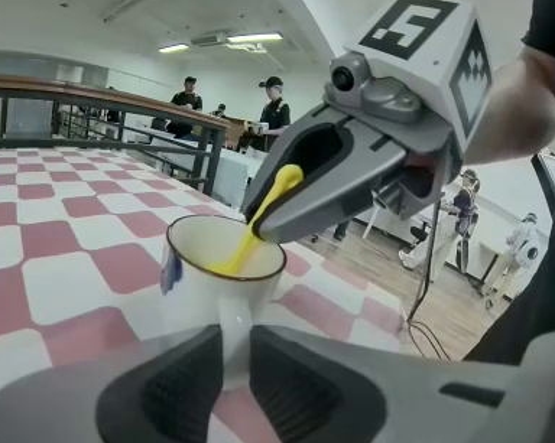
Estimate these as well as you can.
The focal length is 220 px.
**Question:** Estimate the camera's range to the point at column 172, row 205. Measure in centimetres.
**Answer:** 38.8 centimetres

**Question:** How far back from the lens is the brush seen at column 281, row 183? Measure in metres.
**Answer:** 0.137 metres

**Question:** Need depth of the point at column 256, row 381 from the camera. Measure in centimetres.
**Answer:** 9.5 centimetres

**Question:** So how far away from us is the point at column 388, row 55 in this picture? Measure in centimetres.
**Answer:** 10.7 centimetres

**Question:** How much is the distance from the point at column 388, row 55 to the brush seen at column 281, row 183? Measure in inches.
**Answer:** 4.0 inches

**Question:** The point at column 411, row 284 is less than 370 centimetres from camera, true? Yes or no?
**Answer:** yes

